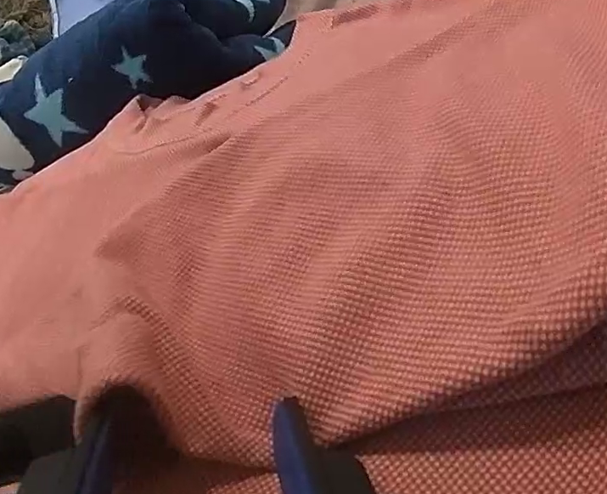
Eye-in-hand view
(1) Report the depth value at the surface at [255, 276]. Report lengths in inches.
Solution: 5.7 in
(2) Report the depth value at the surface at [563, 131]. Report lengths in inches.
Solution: 4.6 in
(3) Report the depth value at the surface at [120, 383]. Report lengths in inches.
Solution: 4.8 in
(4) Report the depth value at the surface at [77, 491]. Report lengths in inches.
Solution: 3.2 in
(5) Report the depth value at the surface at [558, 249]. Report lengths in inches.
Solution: 4.0 in
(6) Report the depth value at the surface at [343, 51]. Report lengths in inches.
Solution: 8.5 in
